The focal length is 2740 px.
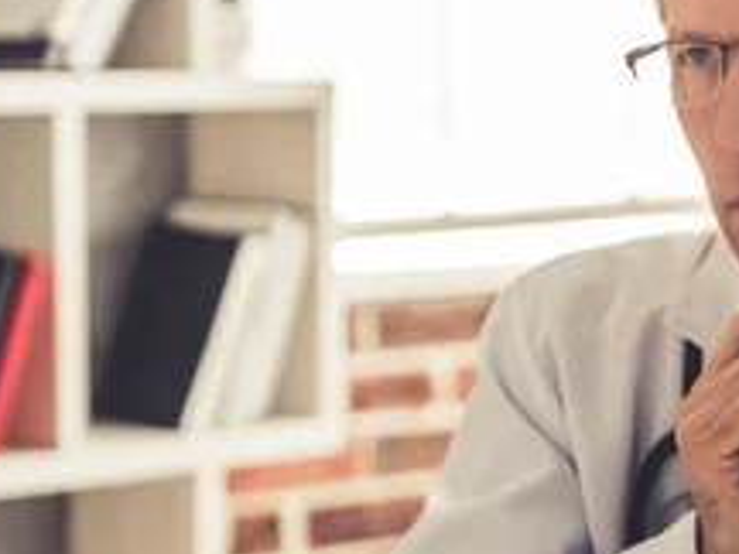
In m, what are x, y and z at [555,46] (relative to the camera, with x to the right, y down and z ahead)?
(0.26, -0.33, 3.88)

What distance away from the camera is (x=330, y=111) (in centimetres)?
313

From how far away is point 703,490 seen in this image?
1774 millimetres

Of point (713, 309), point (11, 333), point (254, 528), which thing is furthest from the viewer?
point (254, 528)

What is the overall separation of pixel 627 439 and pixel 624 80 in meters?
1.96

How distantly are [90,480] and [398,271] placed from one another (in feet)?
2.31

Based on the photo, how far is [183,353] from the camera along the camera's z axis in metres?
3.10

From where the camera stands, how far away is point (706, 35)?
76.6 inches

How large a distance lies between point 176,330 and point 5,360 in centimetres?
24

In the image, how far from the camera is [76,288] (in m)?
2.97

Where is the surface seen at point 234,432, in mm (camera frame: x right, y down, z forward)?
(-154, 177, 3124)

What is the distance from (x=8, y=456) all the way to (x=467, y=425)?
3.18 feet

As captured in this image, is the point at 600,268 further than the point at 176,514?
No

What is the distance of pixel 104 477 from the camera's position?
9.82ft

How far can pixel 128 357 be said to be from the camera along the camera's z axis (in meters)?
3.18

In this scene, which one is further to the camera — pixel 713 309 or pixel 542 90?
pixel 542 90

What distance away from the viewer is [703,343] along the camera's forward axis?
2038 mm

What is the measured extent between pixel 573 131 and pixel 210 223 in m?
0.85

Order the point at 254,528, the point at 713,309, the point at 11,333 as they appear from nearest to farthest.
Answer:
1. the point at 713,309
2. the point at 11,333
3. the point at 254,528

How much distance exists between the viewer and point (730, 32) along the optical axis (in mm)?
1935

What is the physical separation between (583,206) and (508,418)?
5.99 feet

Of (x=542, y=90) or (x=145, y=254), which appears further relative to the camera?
(x=542, y=90)

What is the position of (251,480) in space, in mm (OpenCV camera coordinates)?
(-149, 257, 3465)
